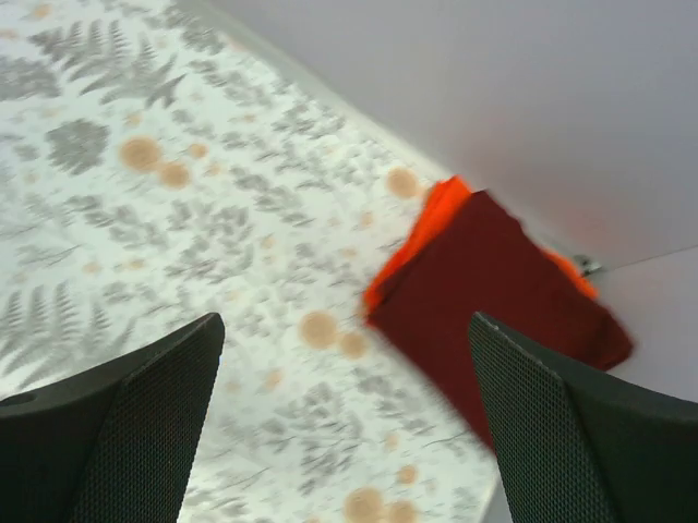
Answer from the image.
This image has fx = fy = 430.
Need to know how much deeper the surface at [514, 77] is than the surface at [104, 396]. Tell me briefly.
Roughly 303 millimeters.
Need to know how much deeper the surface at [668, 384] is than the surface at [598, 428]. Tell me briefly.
Roughly 309 millimeters.
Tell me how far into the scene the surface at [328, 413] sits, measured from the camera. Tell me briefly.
434 millimeters from the camera.
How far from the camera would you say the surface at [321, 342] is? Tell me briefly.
About 448 millimeters.
